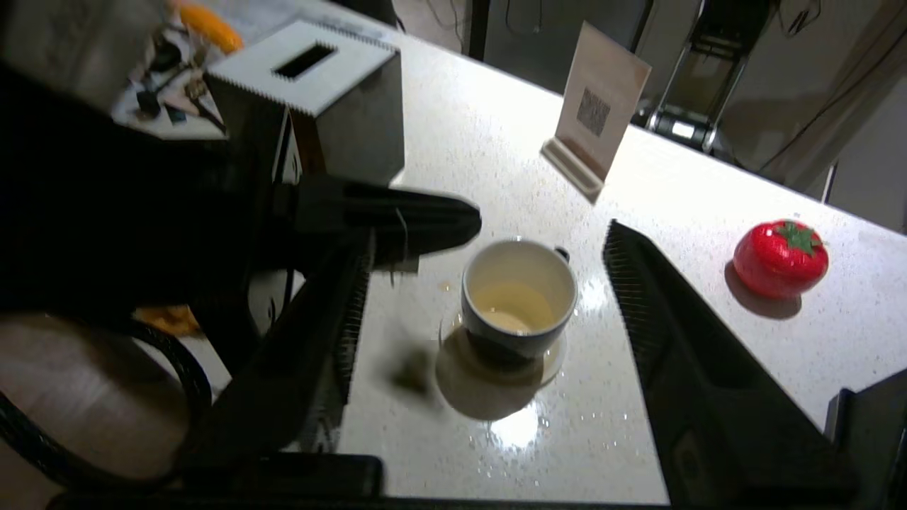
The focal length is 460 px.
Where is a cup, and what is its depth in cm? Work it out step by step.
Location: (518, 275)
Edge pixels: (519, 238), (519, 363)
Span in the image = 363 - 238 = 125 px
Physical span ≈ 10.2 cm
Depth = focal length · physical span / span in the image = 460 · 10.2 / 125 = 37.5 cm
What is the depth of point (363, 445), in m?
0.369
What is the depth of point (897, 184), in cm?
80.7
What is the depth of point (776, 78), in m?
1.495
